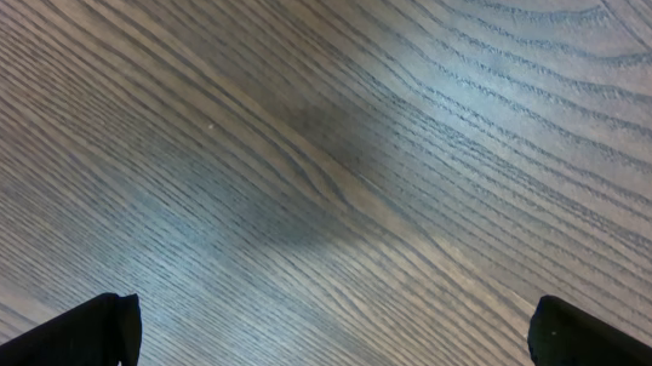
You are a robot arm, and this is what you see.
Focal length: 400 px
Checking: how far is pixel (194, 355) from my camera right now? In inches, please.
8.7
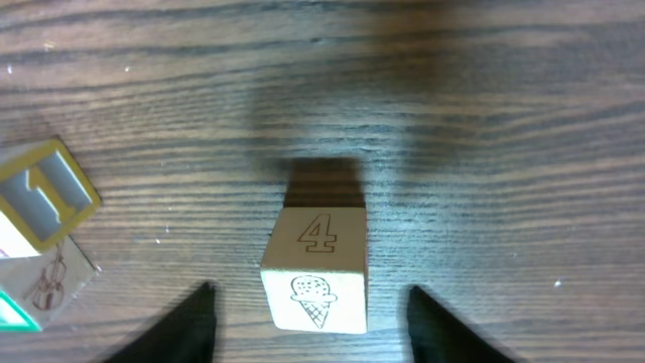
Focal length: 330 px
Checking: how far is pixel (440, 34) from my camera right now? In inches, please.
3.2
